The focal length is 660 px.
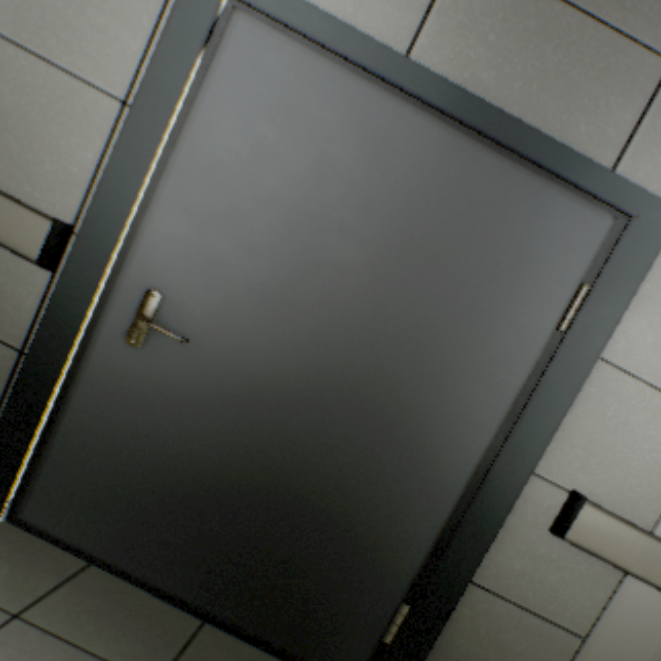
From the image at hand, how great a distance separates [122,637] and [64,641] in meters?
0.20

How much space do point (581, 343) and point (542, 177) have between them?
1.95 ft

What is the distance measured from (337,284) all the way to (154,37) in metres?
1.04

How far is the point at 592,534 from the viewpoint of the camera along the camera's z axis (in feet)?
7.44

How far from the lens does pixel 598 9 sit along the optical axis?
235 cm

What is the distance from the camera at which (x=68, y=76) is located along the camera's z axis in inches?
103

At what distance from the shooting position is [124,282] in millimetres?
2556

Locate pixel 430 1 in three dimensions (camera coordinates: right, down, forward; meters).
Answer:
(0.36, -1.08, 2.43)

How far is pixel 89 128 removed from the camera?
2.60m

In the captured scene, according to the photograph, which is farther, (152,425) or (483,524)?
(152,425)

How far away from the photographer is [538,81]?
2375 millimetres

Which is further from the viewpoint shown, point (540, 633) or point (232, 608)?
point (232, 608)

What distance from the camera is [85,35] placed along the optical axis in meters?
2.60

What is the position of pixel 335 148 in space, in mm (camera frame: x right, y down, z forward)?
(35, -605, 2451)

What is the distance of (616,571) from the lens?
2.30 metres

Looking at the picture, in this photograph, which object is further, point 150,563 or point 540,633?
point 150,563

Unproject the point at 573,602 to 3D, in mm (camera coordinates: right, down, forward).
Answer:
(946, 1057, 2323)

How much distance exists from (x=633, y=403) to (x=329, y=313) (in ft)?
3.82

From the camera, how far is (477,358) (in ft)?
7.78

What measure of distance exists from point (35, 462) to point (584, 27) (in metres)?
2.52

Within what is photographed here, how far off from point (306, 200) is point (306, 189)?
0.03 metres
